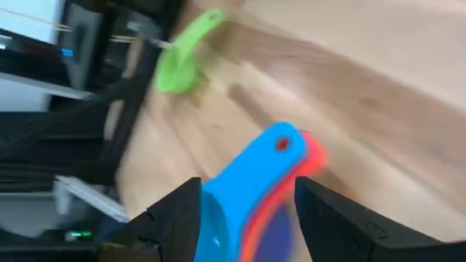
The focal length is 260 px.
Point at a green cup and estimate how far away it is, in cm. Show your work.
Location: (177, 66)
Opposite edges: (168, 92), (202, 13)
Span in pixels = sqrt((202 - 168)^2 + (92 - 13)^2) = 86 px
Real span: about 10.9 cm
Distance from the camera = focal length * real span / span in pixels = 260 * 10.9 / 86 = 33.0 cm
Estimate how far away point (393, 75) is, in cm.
16.8
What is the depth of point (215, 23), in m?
0.309
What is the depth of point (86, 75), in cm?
77.1
